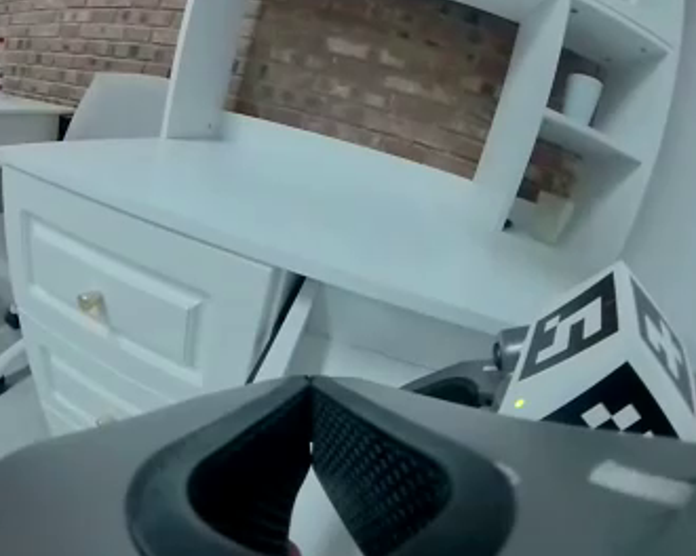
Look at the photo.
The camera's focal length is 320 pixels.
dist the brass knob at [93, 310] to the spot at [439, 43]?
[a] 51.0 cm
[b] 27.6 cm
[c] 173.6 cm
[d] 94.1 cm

[d] 94.1 cm

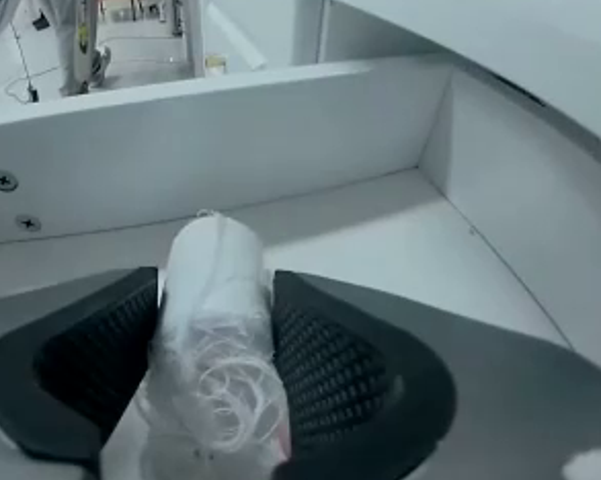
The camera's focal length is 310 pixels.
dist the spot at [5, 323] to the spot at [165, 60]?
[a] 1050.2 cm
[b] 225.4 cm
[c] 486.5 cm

[b] 225.4 cm

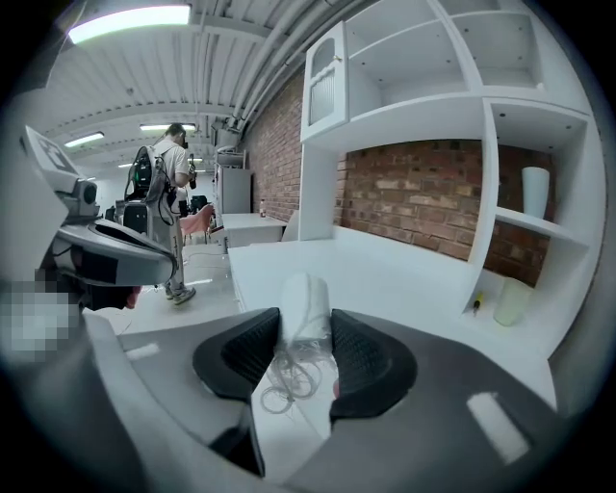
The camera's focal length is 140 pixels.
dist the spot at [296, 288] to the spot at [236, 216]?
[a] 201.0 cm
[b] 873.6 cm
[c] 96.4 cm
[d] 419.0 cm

[a] 201.0 cm

